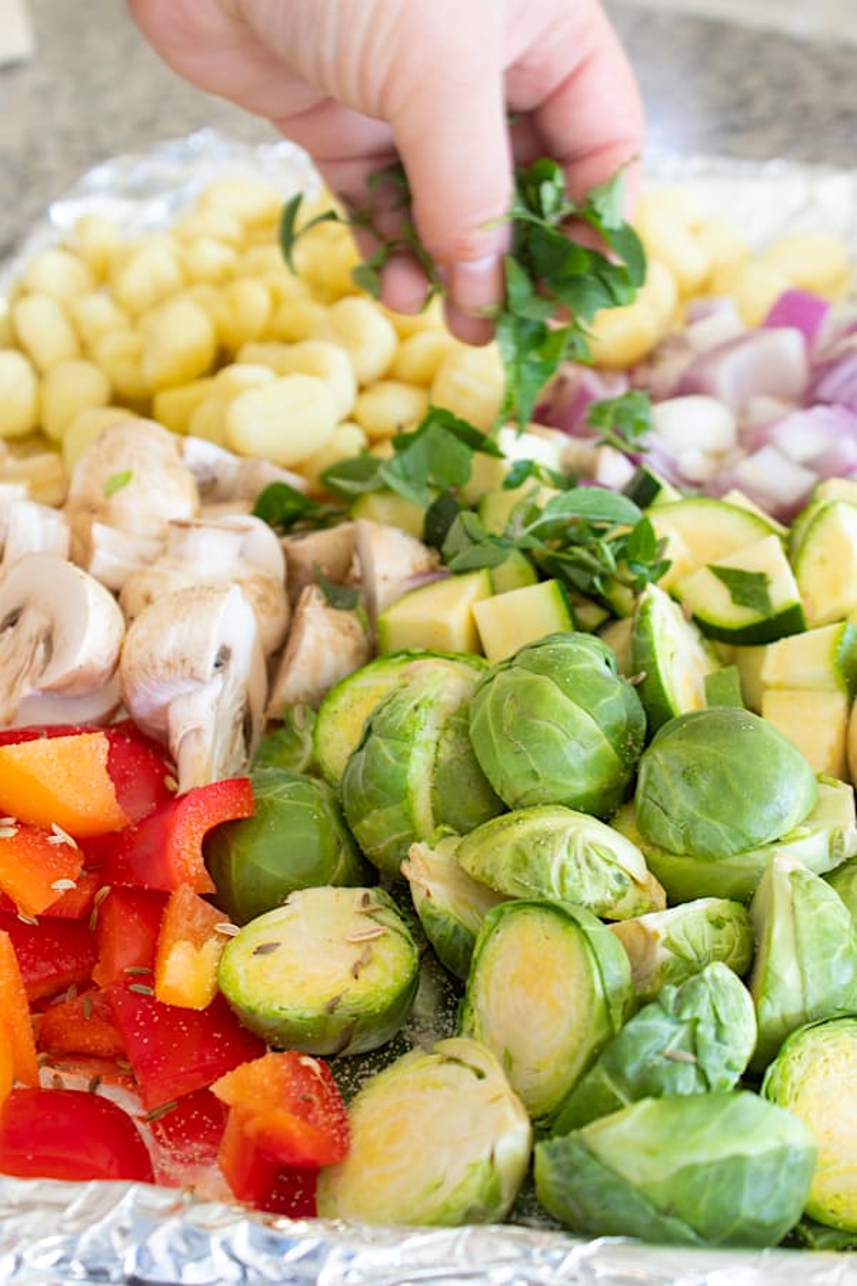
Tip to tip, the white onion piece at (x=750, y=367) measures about 31 mm.
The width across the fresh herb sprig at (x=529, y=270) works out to 78 mm.
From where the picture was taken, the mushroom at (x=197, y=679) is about 357 mm away.
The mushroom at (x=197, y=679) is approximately 36 mm in width.
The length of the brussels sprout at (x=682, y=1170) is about 40 mm.
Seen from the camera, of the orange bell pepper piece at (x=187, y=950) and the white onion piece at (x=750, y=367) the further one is the white onion piece.
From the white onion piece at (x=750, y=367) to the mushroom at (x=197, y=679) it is 185 mm.
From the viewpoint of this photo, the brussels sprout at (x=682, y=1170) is 278 mm away.
